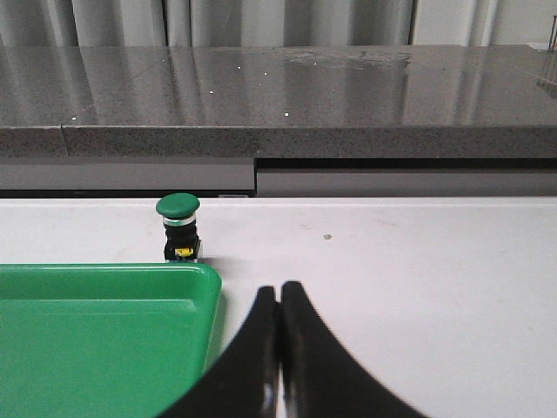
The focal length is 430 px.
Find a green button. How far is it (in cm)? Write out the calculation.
Pixel: (178, 205)
Endpoints: (156, 205), (198, 205)
Span in the image = 198 - 156 = 42 px
True span ≈ 3.7 cm
Distance from the camera = focal length · true span / span in the image = 430 · 3.7 / 42 = 37.9 cm
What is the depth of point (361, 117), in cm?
53.8
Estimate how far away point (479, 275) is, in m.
0.416
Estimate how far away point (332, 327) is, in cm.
35.6
